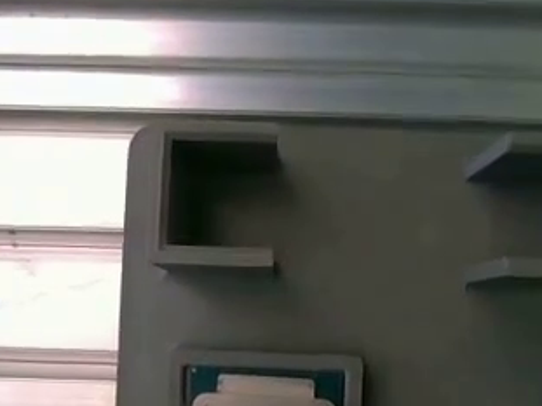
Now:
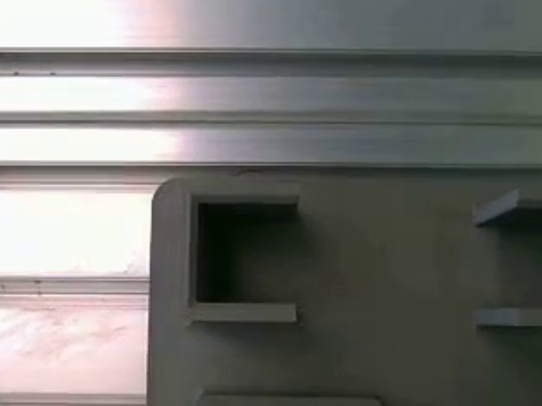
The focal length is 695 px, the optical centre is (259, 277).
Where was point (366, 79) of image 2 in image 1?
[358, 27]
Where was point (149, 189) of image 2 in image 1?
[127, 135]
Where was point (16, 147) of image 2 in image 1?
out of view
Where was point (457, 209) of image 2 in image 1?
[450, 163]
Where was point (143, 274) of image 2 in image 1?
[120, 225]
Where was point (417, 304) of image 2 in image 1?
[405, 260]
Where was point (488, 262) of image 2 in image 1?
[481, 218]
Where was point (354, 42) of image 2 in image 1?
out of view
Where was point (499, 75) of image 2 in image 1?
[497, 26]
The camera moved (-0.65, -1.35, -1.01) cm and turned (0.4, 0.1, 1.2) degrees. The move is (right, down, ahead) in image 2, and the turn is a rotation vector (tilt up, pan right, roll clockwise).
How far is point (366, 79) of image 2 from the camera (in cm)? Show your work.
Same point in image 1: (358, 27)
Lens distortion: small
With the camera's turn undone = (358, 27) rotated by (-0.4, -0.1, -1.2) degrees = (351, 31)
Parallax in y = 31 − 79 = -48 px
Pixels from centre = 31 − 277 = -246 px
Depth = (focal length × move down − pixels from centre × move ahead) / parallax = (695 × (-1.35) − (-246) × (-1.01)) / (-48) = (-938.25 − 248.46) / (-48) = -1186.71 / (-48) = 24.7 cm
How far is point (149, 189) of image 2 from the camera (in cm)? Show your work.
Same point in image 1: (127, 135)
Lens distortion: small
With the camera's turn undone = (127, 135) rotated by (-0.4, -0.1, -1.2) degrees = (123, 143)
Parallax in y = 143 − 189 = -46 px
Pixels from centre = 143 − 277 = -134 px
Depth = (focal length × move down − pixels from centre × move ahead) / parallax = (695 × (-1.35) − (-134) × (-1.01)) / (-46) = (-938.25 − 135.34) / (-46) = -1073.59 / (-46) = 23.3 cm
